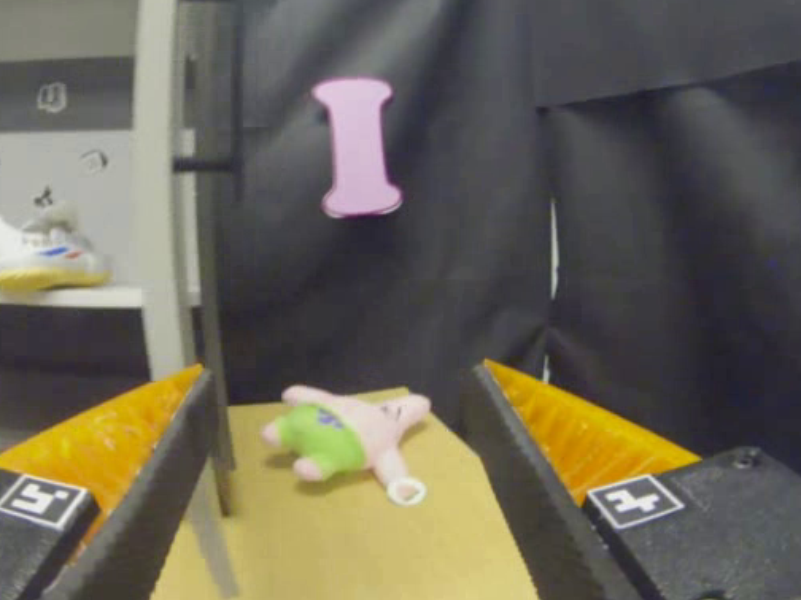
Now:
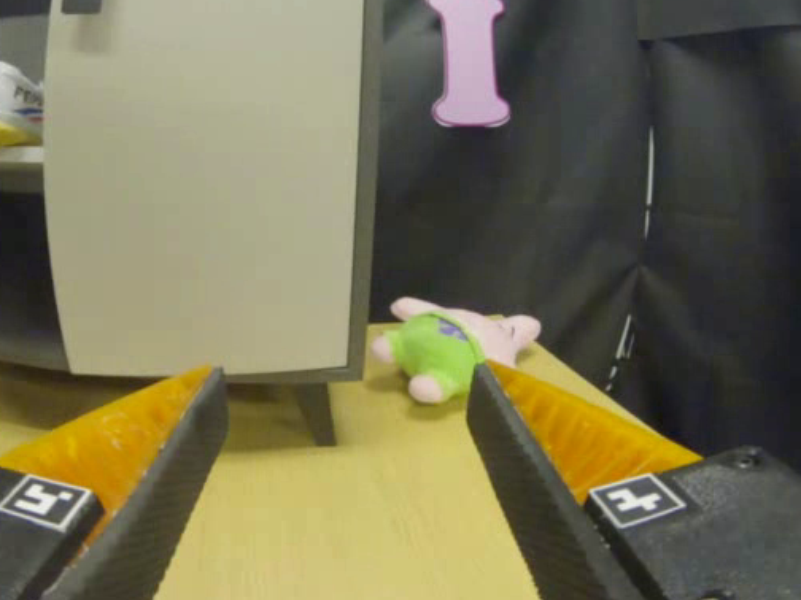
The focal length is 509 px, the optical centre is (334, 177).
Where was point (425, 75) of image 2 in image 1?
[314, 168]
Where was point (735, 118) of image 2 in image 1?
[634, 183]
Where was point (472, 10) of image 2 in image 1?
[360, 98]
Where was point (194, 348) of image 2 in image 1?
hidden
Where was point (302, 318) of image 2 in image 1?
hidden
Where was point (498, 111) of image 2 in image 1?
[389, 198]
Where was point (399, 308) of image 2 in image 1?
[289, 396]
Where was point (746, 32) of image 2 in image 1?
[642, 94]
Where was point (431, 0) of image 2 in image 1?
[318, 92]
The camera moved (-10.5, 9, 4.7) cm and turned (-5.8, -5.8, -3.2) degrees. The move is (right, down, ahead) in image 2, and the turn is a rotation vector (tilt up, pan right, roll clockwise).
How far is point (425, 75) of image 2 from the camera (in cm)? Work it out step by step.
In image 1: (314, 168)
Lens distortion: too large to triangulate
Depth by eye ≈ 91.2 cm
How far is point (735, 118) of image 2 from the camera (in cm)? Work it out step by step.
In image 1: (634, 183)
Lens distortion: too large to triangulate
Depth by eye ≈ 73.0 cm
